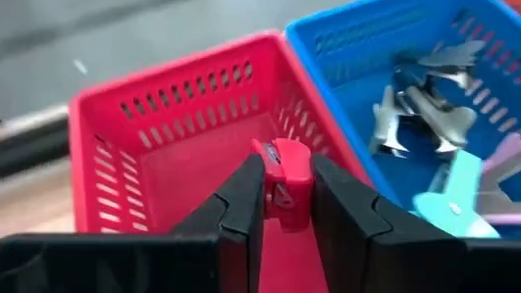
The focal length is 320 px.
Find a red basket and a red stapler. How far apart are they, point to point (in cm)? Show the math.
Red basket: at (135, 126), depth ≈ 18.0 cm
Red stapler: at (285, 183), depth ≈ 9.2 cm
Difference across the image ≈ 7.8 cm
Depth difference = 18.0 - 9.2 = 8.8 cm
Straight-line distance = √(difference across the image² + depth difference²) = √(7.8² + 8.8²) = 11.8 cm
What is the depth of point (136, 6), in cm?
160.6
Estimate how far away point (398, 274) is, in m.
0.047
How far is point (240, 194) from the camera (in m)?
0.075
